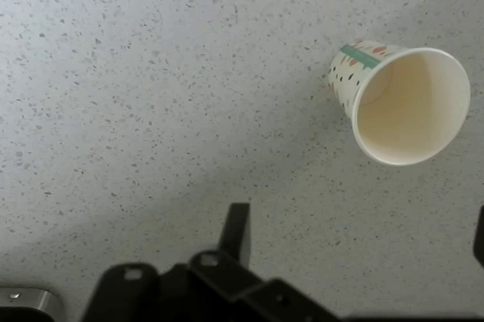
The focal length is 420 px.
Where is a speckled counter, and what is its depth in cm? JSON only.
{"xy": [114, 110], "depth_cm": 36.9}
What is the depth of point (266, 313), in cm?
8.7
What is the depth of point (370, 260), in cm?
51.2
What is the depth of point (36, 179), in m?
0.383
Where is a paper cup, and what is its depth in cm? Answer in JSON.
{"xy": [401, 107], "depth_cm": 37.4}
